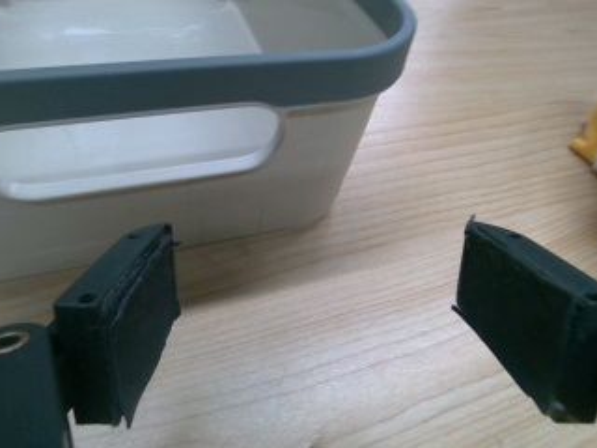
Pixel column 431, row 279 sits 18.6 centimetres from the camera.
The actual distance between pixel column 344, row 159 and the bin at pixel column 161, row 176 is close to 7.1 centimetres.
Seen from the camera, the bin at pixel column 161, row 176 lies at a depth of 13.4 centimetres.
